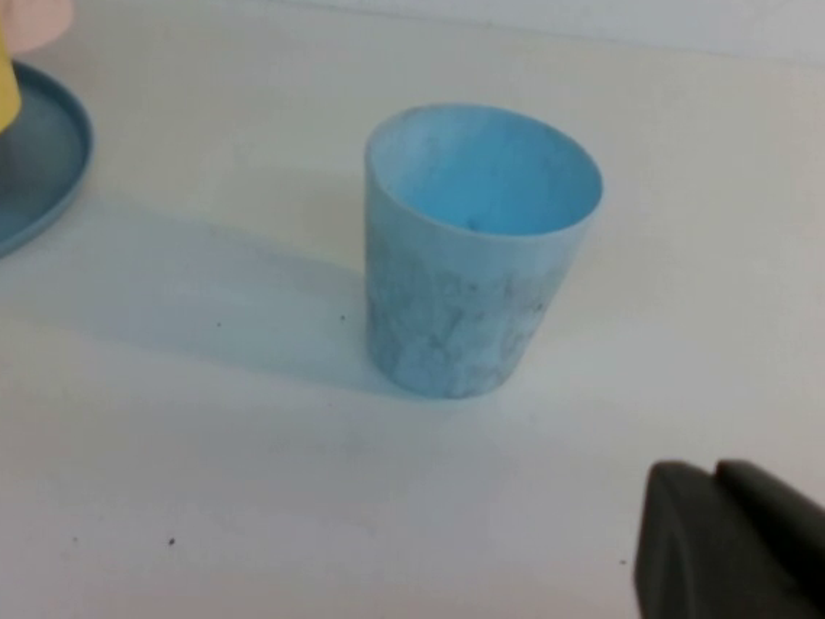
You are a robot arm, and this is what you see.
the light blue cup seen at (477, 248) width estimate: 6.8 cm
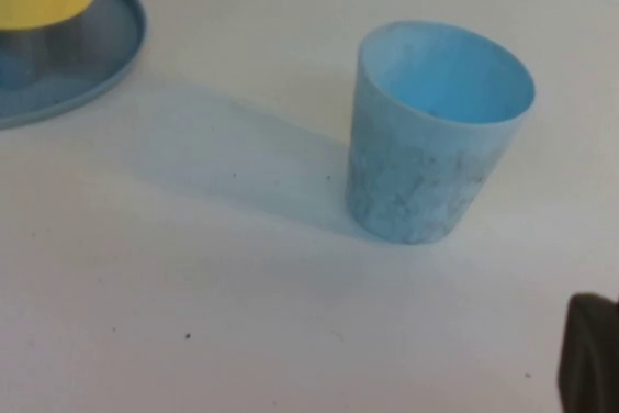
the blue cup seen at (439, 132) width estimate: 6.8 cm
